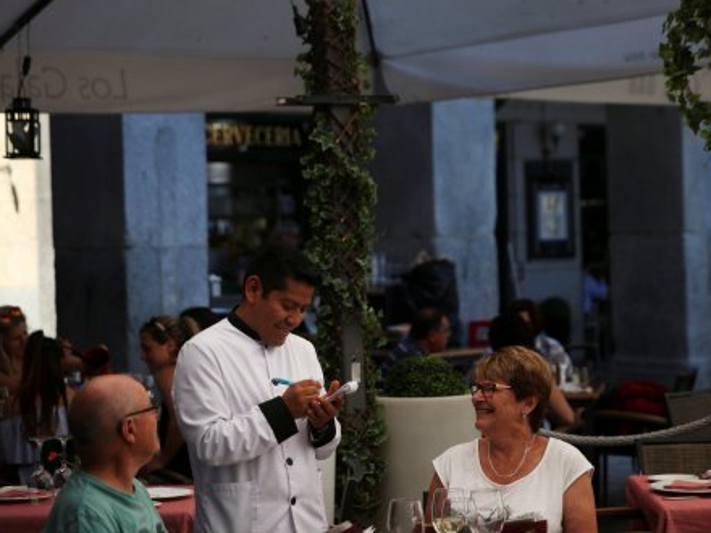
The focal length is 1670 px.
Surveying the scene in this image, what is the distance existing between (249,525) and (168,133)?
28.1 feet

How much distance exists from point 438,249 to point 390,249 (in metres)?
0.56

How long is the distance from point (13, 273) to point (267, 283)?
48.6ft

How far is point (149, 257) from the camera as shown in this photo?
13.0 metres

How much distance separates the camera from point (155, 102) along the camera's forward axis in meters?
8.82

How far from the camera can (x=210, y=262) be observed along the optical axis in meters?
20.0

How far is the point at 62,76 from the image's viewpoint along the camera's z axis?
28.4 feet

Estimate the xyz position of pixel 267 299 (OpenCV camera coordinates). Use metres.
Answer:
(-0.26, 0.10, 4.88)

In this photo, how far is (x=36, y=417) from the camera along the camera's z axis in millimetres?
8073

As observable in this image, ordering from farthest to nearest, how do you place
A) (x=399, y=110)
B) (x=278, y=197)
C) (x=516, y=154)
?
(x=516, y=154) > (x=278, y=197) > (x=399, y=110)

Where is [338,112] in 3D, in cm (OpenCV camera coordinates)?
(-7, -60, 655)

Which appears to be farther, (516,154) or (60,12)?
(516,154)

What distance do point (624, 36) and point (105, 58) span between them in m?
2.67

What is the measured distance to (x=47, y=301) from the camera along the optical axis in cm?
1836

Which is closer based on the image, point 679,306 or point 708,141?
point 708,141

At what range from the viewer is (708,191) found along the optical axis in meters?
16.1

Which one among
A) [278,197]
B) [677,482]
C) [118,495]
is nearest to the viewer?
[118,495]

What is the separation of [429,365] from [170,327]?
6.15 ft

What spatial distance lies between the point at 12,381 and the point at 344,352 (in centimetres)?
397

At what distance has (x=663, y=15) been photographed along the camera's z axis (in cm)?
799

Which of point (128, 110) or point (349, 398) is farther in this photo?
point (128, 110)

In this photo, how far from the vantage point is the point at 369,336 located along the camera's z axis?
6846mm

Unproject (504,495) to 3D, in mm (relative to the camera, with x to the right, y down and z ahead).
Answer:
(463, 708, 5184)
